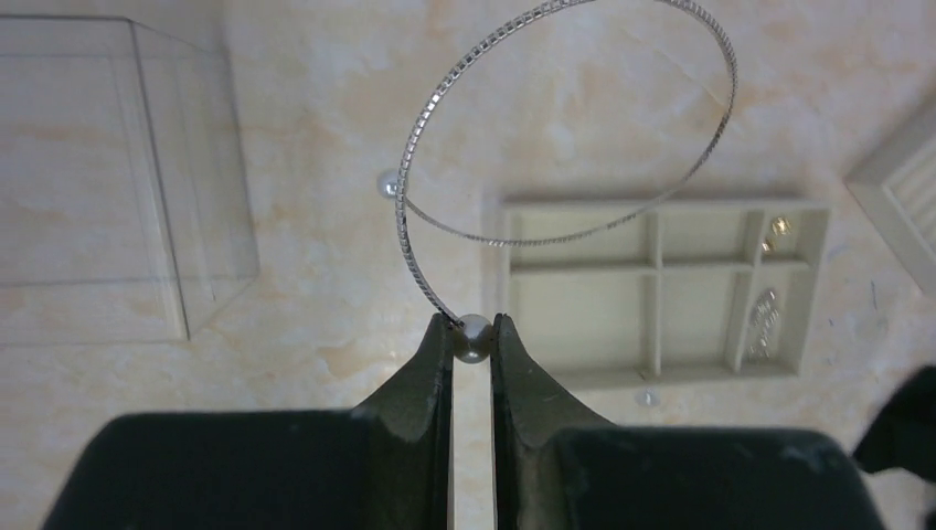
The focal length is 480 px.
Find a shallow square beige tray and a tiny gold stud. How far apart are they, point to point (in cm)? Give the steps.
Shallow square beige tray: at (628, 300), depth ≈ 34.9 cm
Tiny gold stud: at (782, 229), depth ≈ 34.3 cm
Difference in the image plane ≈ 12.2 cm
Depth difference = 34.9 − 34.3 = 0.6 cm
Distance = √(difference in the image plane² + depth difference²) = √(12.2² + 0.6²) = 12.2 cm
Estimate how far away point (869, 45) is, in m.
0.321
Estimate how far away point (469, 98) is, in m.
0.303
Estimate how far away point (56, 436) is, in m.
0.331
